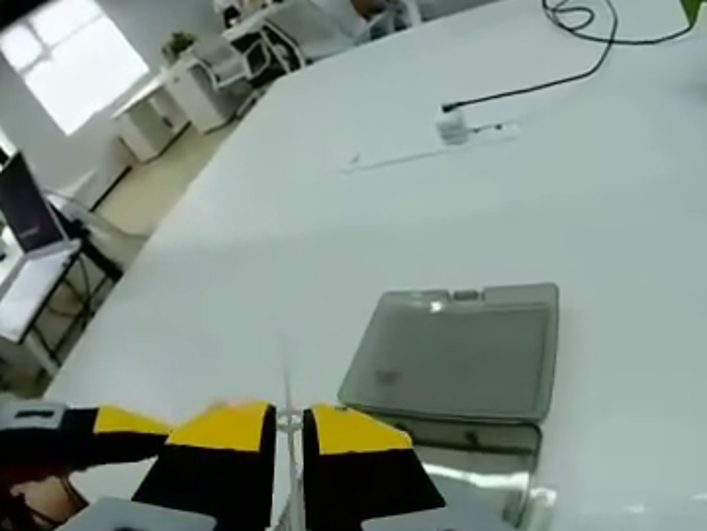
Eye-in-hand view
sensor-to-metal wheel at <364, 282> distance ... no metal wheel visible
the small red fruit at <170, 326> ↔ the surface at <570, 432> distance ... not found
